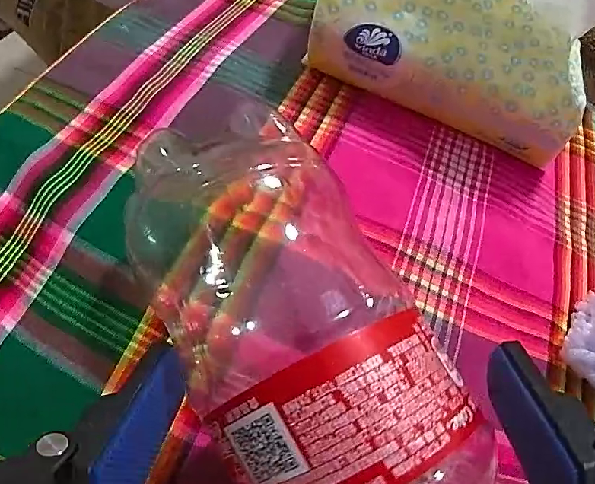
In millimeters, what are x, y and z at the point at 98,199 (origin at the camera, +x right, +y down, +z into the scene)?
(-73, -15, 161)

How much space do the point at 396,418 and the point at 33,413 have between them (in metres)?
0.105

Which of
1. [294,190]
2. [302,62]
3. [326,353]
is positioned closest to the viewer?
[326,353]

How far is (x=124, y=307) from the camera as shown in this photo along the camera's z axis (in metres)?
0.142

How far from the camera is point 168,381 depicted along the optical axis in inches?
4.03

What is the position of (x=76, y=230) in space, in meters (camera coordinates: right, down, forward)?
(-0.078, -0.003, 0.152)

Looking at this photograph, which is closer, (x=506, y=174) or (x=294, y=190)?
(x=294, y=190)

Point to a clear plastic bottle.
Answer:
(269, 267)

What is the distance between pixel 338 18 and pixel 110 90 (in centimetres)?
10.5

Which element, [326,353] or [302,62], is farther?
[302,62]

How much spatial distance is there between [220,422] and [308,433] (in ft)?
0.072

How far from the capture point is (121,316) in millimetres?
140

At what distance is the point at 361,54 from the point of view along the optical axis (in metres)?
0.193

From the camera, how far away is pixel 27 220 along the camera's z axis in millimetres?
150

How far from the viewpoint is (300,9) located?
0.248 m

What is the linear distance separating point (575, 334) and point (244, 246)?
0.127 m

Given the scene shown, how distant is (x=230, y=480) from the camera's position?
0.122m

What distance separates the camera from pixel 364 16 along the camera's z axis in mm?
182
